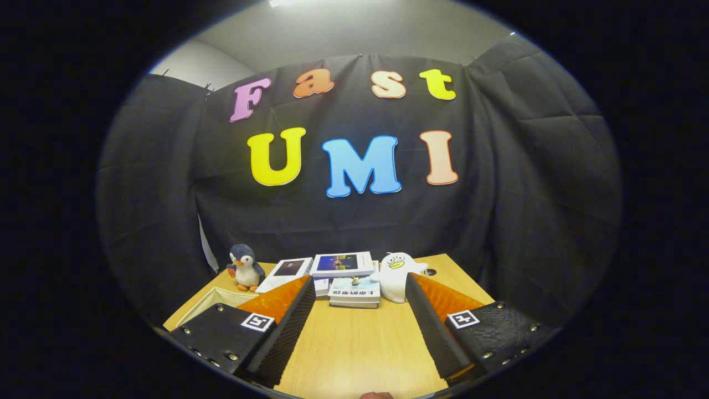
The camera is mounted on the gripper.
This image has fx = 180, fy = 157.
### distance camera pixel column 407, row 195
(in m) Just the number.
0.873

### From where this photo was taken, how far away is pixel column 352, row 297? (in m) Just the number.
0.499

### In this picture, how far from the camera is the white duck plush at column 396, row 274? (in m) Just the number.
0.543

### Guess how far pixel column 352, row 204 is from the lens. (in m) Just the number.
0.890

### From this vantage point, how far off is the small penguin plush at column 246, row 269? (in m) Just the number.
0.573

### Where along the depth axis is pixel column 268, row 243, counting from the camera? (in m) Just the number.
0.925

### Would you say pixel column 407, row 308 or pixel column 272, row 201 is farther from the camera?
pixel column 272, row 201

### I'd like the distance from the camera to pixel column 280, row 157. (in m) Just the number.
0.842

